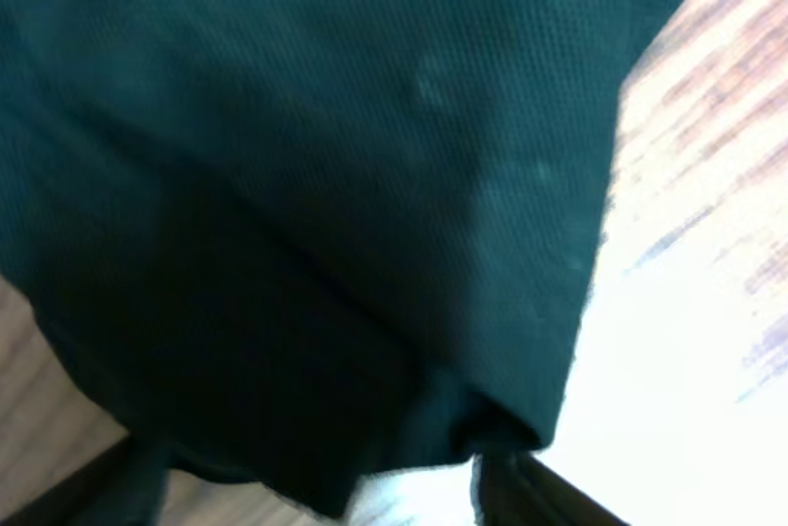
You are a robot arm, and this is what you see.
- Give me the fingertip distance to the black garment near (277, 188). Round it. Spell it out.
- Two inches
